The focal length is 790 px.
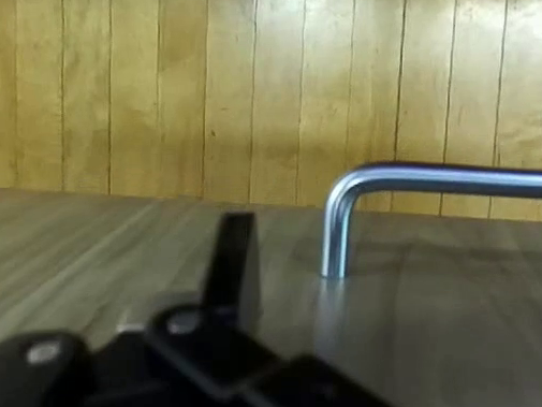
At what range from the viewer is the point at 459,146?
0.93 metres

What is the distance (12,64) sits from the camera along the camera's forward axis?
981 mm

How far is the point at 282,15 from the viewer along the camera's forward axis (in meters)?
0.92

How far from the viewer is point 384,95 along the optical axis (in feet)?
3.03

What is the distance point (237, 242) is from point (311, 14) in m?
0.80

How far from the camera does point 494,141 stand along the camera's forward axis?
0.92m

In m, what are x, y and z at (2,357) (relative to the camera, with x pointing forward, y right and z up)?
(0.111, -0.036, -0.021)

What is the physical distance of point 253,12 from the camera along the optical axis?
92.4 centimetres

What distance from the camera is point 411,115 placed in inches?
36.41

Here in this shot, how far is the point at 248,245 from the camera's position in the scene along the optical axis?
5.67 inches

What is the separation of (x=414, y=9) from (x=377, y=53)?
6.7cm

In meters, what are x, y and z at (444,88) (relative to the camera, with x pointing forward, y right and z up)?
(0.912, 0.206, 0.136)

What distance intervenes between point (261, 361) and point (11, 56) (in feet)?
3.11

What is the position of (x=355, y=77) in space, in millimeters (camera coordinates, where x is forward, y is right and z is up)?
(924, 101, 150)

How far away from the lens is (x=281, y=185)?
966 millimetres

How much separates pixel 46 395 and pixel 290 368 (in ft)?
0.10

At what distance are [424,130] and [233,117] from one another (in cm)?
23.1
